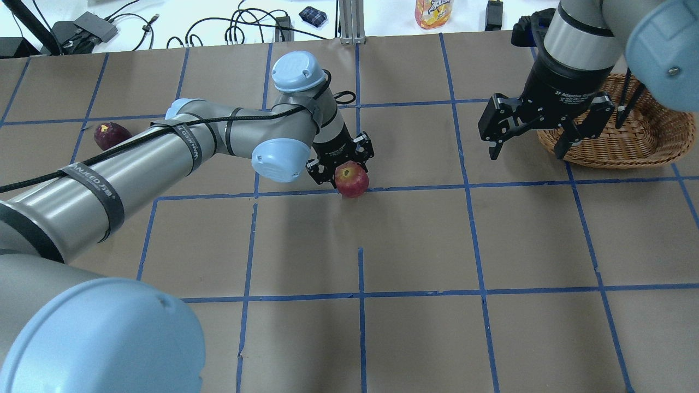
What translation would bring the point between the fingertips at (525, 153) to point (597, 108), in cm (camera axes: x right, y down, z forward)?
5.0, -4.4, -8.3
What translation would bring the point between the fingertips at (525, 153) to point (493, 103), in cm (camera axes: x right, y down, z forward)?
-7.2, -5.3, -7.4
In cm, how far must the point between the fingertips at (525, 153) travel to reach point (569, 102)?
13.8
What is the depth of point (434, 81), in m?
1.00
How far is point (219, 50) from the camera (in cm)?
109.5
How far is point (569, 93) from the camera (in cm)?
40.6
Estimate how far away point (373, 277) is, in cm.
80.0
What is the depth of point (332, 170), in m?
0.77
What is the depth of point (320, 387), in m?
0.72
